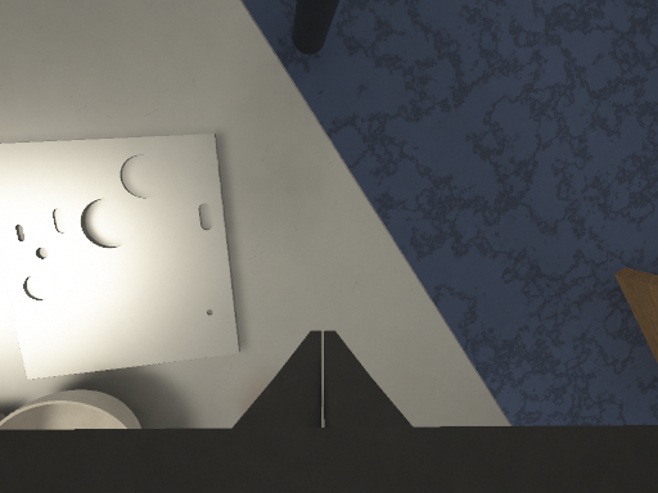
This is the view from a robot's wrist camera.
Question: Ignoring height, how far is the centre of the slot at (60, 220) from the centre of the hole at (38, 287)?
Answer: 66 mm

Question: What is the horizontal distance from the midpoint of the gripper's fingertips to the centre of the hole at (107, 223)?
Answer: 166 mm

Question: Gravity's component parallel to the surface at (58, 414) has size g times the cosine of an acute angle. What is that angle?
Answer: 90 deg

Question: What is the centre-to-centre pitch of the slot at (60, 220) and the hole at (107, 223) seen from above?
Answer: 39 mm

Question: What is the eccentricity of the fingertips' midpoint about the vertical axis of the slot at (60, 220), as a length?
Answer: 204 mm

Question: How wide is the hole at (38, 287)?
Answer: 25 mm

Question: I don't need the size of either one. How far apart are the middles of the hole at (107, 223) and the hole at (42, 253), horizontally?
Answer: 63 mm

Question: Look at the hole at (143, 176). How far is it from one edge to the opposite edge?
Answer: 38 mm

